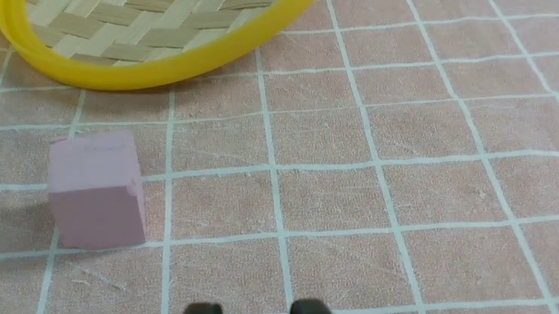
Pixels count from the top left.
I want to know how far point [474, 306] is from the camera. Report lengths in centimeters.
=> 26.5 cm
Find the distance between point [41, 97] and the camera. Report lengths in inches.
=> 14.4 in
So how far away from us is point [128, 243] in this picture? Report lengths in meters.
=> 0.285 m
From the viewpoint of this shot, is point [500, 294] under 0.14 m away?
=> No
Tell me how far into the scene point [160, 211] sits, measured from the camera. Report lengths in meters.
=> 0.303 m
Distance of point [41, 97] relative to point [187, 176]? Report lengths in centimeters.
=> 10.7 cm
